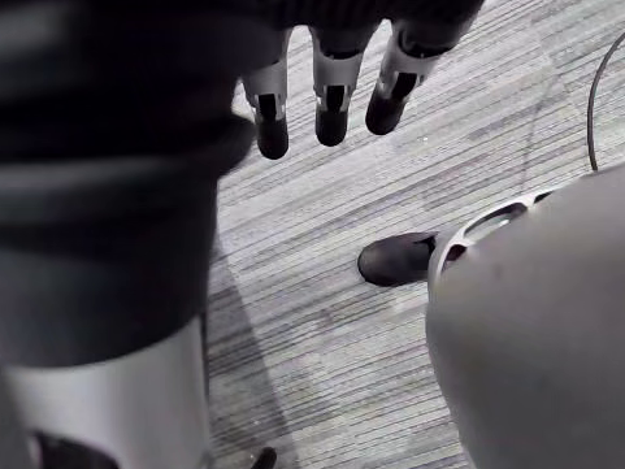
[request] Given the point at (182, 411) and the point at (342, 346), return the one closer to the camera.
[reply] point at (182, 411)
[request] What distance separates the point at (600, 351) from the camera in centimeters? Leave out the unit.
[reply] 8.8
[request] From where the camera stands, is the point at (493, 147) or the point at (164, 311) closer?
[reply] point at (164, 311)
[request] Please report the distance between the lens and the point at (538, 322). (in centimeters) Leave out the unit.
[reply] 10.3
